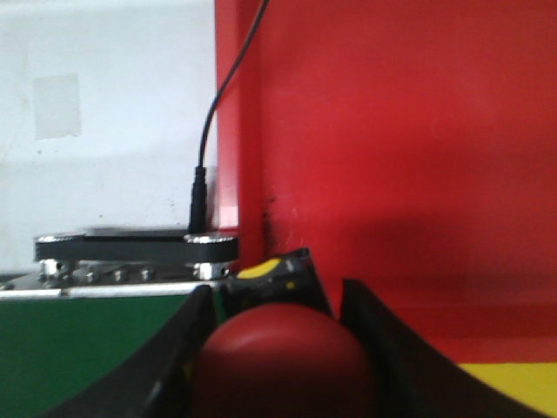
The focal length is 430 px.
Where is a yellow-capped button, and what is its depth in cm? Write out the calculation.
Position in the image: (250, 273)
Edges: (238, 278), (280, 262)
Span in pixels = sqrt((280 - 238)**2 + (278 - 262)**2) = 45 px
True span ~ 1.3 cm
Depth = focal length * true span / span in pixels = 430 * 1.3 / 45 = 12.4 cm
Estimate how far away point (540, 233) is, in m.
0.26
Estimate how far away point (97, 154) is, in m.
0.28
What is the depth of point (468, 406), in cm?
6.2
